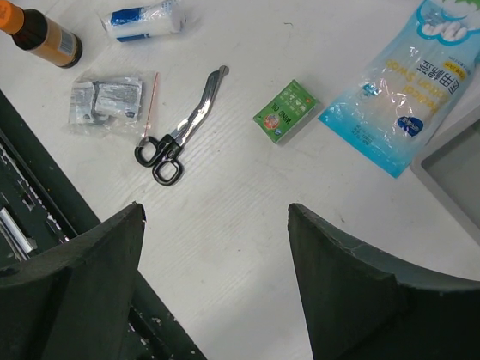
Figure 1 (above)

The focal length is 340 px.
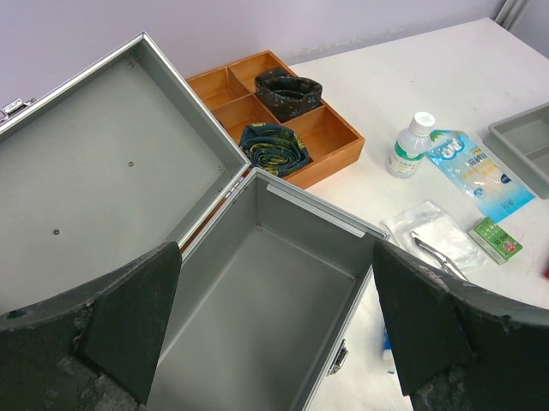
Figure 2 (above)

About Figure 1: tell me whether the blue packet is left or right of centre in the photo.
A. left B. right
B

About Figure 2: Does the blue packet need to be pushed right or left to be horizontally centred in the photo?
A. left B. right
A

